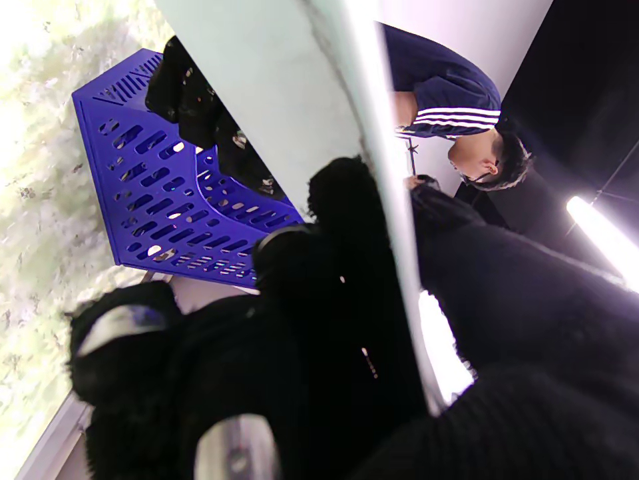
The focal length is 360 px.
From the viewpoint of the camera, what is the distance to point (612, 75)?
2.83m

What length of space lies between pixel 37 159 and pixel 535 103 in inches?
173.68

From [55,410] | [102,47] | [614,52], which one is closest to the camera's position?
[102,47]

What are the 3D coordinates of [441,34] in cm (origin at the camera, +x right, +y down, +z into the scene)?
(123.2, -206.5, 355.7)

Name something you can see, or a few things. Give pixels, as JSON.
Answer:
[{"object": "person", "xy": [458, 127]}]

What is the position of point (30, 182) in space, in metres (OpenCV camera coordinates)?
(-0.269, -0.054, 0.361)

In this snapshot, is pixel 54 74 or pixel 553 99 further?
pixel 553 99

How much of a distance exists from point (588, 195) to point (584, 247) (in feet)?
1.54

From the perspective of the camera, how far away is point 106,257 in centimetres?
53.4

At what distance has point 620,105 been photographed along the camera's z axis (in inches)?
109.16

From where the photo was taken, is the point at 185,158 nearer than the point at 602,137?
Yes

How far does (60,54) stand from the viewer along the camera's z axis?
1.175 feet

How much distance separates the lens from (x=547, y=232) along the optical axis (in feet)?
11.43

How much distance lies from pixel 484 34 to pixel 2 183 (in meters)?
4.33

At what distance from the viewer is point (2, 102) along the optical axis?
310 millimetres

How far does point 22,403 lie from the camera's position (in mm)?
416

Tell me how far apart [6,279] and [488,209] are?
15.839ft

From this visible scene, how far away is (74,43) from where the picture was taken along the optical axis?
1.228 ft
